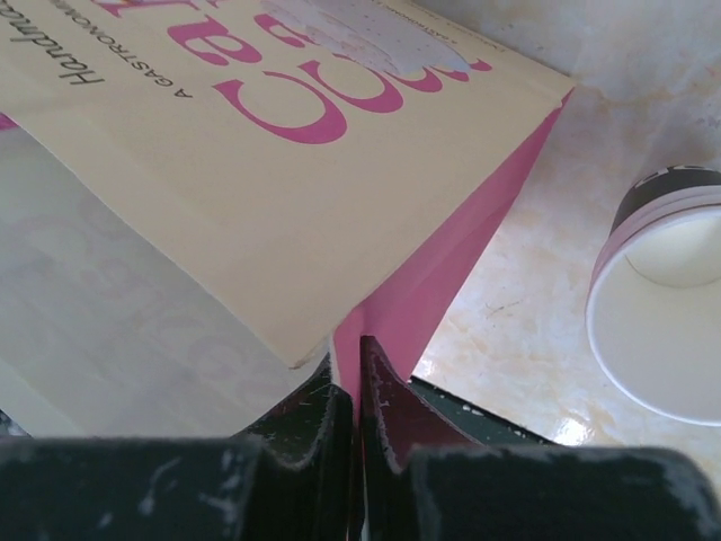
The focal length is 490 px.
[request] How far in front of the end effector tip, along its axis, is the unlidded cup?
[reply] 2.6 in
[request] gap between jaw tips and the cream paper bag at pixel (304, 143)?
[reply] 2.6 in
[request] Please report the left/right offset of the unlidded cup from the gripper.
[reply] right: 7.3 in
